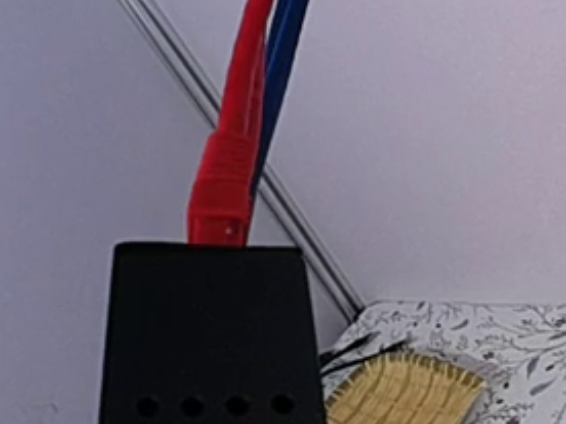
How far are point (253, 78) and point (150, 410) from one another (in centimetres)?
6.2

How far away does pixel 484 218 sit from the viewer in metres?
0.79

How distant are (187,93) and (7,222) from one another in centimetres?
32.1

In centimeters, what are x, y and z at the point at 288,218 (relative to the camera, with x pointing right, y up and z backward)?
(0.8, -0.9, -105.9)

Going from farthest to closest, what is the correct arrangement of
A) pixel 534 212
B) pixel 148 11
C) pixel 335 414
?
pixel 148 11 → pixel 335 414 → pixel 534 212

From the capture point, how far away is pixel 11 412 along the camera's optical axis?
2.741 ft

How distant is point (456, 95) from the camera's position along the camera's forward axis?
69.2 centimetres

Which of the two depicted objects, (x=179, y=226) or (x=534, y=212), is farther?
(x=179, y=226)

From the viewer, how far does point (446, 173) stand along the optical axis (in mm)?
785

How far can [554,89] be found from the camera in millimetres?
603

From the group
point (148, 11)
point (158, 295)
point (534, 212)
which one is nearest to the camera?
point (158, 295)

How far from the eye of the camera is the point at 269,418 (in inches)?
3.11

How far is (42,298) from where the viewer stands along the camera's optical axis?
2.856 ft

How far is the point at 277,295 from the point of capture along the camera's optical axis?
91 mm

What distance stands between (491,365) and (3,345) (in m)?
0.60

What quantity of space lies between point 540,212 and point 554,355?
15.6cm

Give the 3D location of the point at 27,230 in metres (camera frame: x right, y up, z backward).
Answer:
(-0.330, -0.027, -0.866)

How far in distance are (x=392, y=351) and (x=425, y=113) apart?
33.4 centimetres

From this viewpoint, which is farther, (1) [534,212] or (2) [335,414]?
(2) [335,414]

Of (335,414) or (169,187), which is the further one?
(169,187)

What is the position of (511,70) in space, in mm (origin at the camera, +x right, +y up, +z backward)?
(216, 129, -624)

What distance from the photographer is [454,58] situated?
0.66 meters

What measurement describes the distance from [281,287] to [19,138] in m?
0.85
